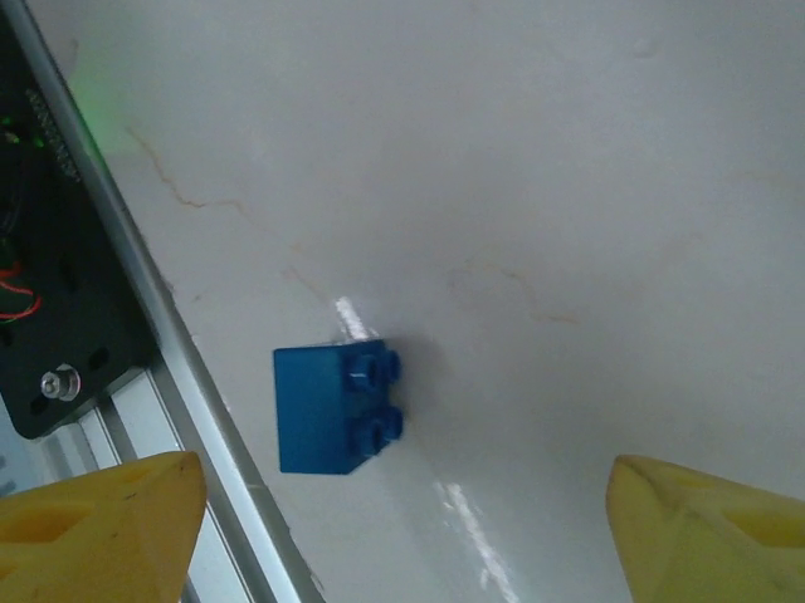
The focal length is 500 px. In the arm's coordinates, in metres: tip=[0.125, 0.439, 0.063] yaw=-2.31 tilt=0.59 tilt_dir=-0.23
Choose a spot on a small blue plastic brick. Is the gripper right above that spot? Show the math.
Small blue plastic brick: pixel (336, 417)
Going straight down, the gripper lands at: (459, 426)
Error right in the picture ≈ -0.023 m
Error up in the picture ≈ 0.006 m
Picture right, in the arm's axes = (cos(yaw), sin(yaw)) = (cos(-2.31), sin(-2.31)) = (-0.674, -0.739)
Picture up, in the arm's axes = (-sin(yaw), cos(yaw)) = (0.739, -0.674)
Move = error right × picture right + error up × picture up = -0.023 × (-0.674, -0.739) + 0.006 × (0.739, -0.674) = (0.020, 0.013) m
Target = tip + move = (0.125, 0.439) + (0.020, 0.013) = (0.145, 0.452) m
Length of the move = √(0.020² + 0.013²) = 0.024 m
Lined up (within 0.02 m)? 0.024 ≥ 0.02, so no
